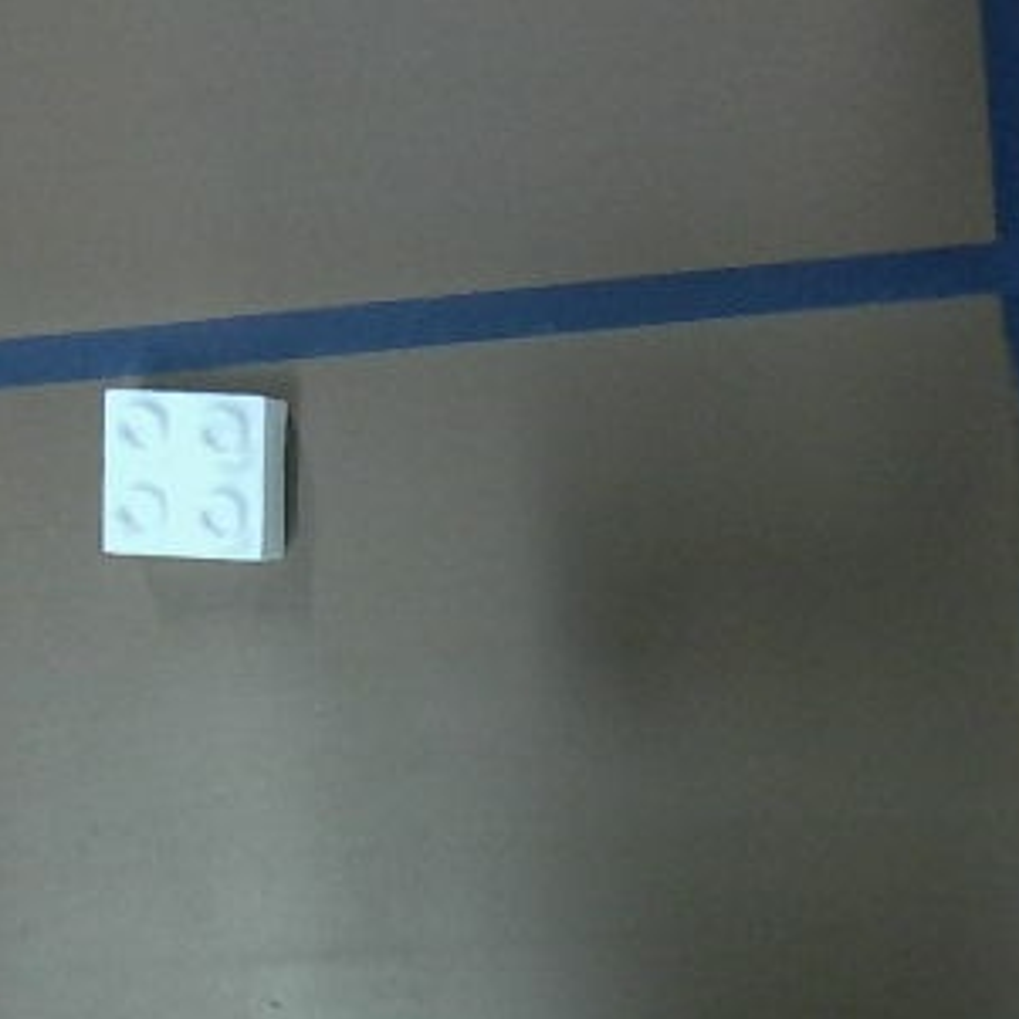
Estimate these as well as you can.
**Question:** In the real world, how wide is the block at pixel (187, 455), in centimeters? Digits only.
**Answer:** 3.4

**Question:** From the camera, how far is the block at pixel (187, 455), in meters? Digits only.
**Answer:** 0.306

